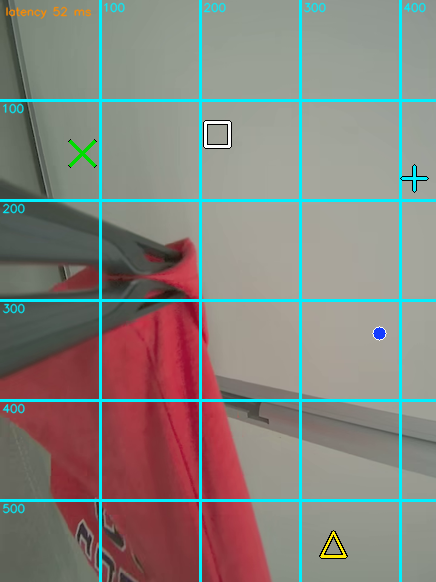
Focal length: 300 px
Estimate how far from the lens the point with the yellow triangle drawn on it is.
39.6 centimetres.
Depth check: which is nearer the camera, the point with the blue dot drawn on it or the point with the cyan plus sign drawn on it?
The point with the cyan plus sign drawn on it.
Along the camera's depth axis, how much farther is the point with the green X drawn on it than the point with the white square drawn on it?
14.2 centimetres.
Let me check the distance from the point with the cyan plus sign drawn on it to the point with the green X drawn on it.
48.2 centimetres.
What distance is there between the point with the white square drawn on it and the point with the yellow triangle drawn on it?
55.3 centimetres.
